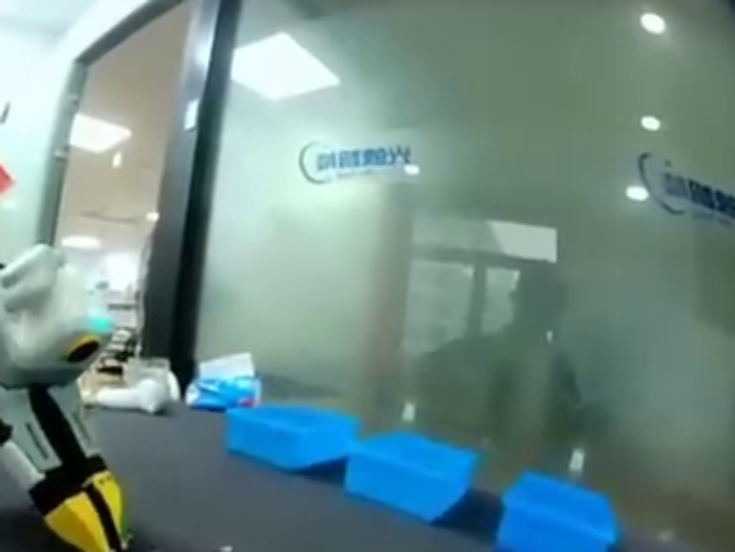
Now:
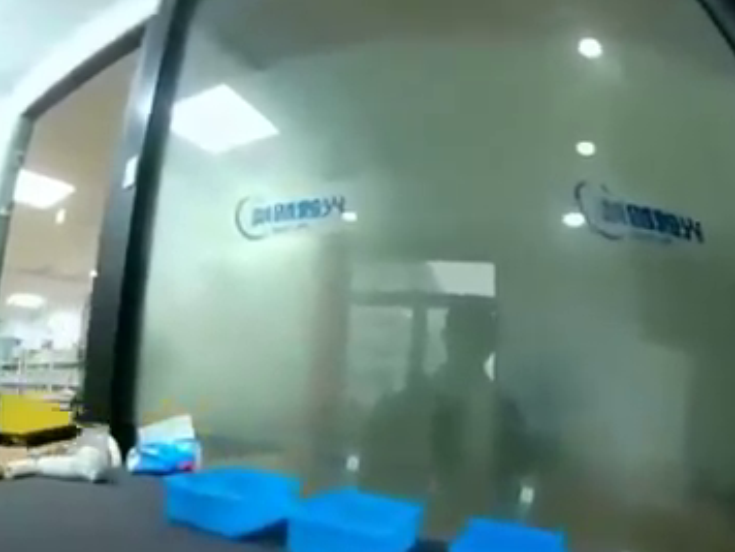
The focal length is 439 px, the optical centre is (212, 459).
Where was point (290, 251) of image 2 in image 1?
[353, 199]
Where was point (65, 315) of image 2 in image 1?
[121, 257]
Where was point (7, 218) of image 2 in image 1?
[63, 160]
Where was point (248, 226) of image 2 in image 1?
[313, 171]
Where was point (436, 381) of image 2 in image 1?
[494, 342]
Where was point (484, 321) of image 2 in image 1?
[544, 286]
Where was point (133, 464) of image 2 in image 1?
[191, 398]
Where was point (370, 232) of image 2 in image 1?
[432, 187]
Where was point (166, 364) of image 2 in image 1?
[227, 305]
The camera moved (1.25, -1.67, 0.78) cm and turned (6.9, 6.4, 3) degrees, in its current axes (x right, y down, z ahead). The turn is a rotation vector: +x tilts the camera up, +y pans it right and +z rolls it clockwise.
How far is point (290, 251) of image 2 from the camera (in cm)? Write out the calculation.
In image 1: (353, 199)
Lens distortion: too large to triangulate
Depth ~ 73.3 cm
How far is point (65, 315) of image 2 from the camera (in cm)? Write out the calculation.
In image 1: (121, 257)
Lens distortion: too large to triangulate
Depth ~ 134.0 cm
